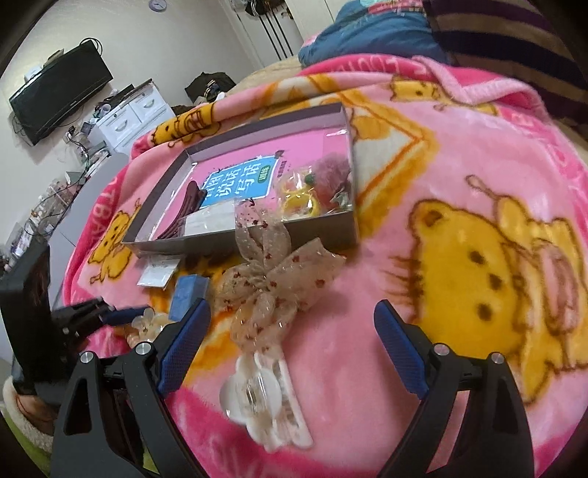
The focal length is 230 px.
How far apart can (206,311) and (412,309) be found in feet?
0.417

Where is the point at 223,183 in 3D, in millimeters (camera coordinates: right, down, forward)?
(-96, -82, 296)

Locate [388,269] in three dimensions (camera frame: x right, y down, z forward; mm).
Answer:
(71, 20, 155)

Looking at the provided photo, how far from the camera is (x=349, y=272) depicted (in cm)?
16.6

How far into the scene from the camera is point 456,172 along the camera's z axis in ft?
0.579

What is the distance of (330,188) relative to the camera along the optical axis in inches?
7.59

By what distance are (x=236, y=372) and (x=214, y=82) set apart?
2.333 m

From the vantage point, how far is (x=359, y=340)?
0.131m

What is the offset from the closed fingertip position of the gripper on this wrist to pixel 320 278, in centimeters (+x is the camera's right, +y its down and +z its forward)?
(1.5, -1.6, 0.1)

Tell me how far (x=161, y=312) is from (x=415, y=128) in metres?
0.380

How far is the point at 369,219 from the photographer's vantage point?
19.0 centimetres

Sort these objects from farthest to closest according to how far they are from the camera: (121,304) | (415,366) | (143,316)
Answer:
(121,304), (143,316), (415,366)

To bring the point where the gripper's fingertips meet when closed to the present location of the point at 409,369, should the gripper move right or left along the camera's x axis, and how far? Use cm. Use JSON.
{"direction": "right", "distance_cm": 4.5}

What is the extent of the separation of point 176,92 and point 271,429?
7.947 feet

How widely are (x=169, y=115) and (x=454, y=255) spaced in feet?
5.871

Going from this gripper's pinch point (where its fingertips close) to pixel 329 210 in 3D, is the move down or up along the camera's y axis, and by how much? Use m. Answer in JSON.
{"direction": "up", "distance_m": 0.065}

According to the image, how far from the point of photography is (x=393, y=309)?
0.101 metres

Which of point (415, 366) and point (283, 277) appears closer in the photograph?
point (415, 366)

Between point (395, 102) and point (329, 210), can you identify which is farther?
point (395, 102)

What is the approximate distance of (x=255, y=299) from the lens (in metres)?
0.154

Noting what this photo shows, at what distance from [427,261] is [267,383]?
5.31 inches

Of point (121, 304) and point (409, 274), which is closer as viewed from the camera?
point (409, 274)

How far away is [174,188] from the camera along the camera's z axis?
352 millimetres

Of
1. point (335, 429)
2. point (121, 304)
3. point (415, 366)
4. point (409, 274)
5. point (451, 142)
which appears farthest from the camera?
point (121, 304)

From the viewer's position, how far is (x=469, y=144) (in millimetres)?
187

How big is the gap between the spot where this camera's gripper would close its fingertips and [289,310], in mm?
8

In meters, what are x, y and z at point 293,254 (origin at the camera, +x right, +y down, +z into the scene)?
(0.001, 0.007, 0.132)
